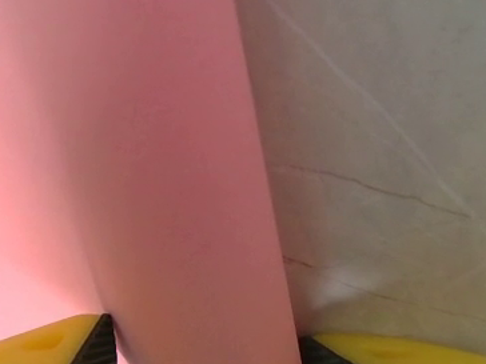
L/R offset from the gripper to the pink sheet at x=14, y=27	Left by 27 millimetres
Image vertical correction to aim the fingers at the pink sheet at x=14, y=27	Up
camera range to the pink sheet at x=14, y=27	69 millimetres
